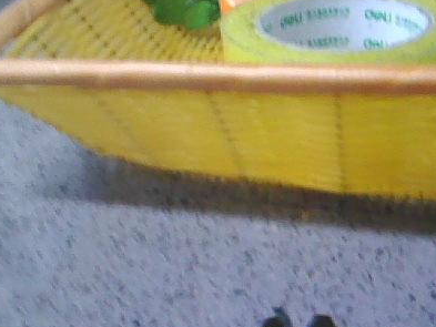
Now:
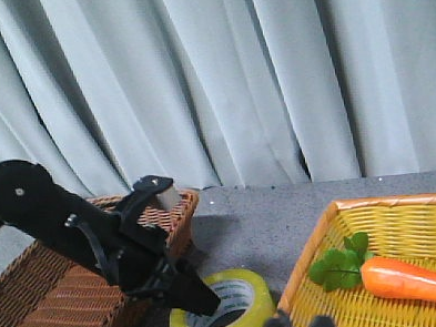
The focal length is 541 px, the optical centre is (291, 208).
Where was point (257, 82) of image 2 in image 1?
out of view
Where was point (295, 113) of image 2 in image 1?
out of view
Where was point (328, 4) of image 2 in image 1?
out of view
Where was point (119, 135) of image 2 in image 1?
out of view
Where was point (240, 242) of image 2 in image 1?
hidden
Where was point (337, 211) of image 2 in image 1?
out of view
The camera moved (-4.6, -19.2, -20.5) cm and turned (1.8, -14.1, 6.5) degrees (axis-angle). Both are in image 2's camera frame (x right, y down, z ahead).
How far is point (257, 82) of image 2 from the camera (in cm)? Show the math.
Match in image 1: out of view, so can't triangulate
Depth: about 72.6 cm
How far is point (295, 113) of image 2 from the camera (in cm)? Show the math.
Match in image 1: out of view, so can't triangulate
Depth: about 74.0 cm
